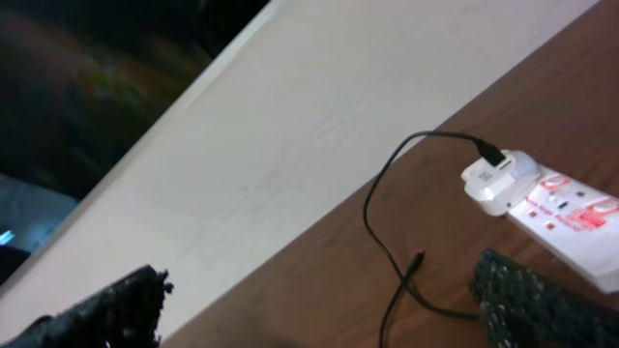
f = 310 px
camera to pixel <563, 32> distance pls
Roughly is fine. 53 cm
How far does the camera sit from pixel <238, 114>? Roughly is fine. 59 cm
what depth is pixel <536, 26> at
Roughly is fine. 53 cm
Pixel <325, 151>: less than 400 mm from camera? no
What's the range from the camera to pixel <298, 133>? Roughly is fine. 60 cm
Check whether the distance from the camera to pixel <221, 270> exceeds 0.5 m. yes
